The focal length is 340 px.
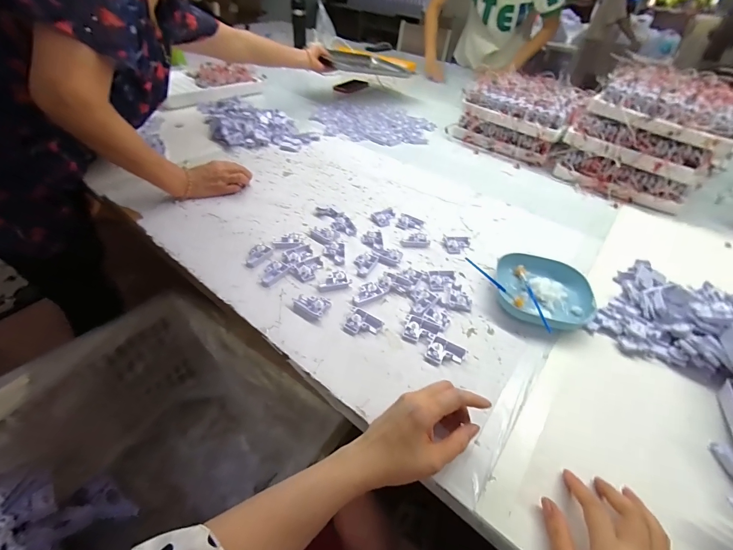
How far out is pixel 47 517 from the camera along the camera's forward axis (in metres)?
0.709

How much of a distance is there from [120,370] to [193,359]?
191 mm

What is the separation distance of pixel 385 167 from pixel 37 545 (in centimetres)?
107.2

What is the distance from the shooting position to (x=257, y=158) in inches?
32.90

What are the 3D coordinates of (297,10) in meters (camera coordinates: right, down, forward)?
(-0.324, -1.245, 1.598)

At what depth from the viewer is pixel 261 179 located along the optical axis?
759 mm

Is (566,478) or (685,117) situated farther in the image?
(685,117)

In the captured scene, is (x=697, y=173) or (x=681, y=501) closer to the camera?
(x=681, y=501)

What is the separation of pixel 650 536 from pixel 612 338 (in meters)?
0.262

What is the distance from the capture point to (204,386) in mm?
1065

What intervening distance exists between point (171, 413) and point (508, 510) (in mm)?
1039

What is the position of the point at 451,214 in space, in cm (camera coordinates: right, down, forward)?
(17.5, -12.6, 70.3)

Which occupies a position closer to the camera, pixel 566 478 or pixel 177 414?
pixel 566 478

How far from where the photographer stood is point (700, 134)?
66.9 centimetres

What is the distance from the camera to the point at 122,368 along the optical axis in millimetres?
869

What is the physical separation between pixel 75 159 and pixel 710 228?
131.1 centimetres

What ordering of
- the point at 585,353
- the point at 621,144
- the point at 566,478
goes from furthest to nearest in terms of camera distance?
the point at 621,144
the point at 585,353
the point at 566,478

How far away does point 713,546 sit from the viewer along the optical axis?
1.049ft

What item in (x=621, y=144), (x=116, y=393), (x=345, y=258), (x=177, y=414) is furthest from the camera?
(x=177, y=414)

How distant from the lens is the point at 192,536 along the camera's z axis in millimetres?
304

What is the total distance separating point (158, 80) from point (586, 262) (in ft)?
2.949

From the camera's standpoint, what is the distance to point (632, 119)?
727mm

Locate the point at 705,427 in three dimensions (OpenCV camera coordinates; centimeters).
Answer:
(39.3, 17.7, 39.3)
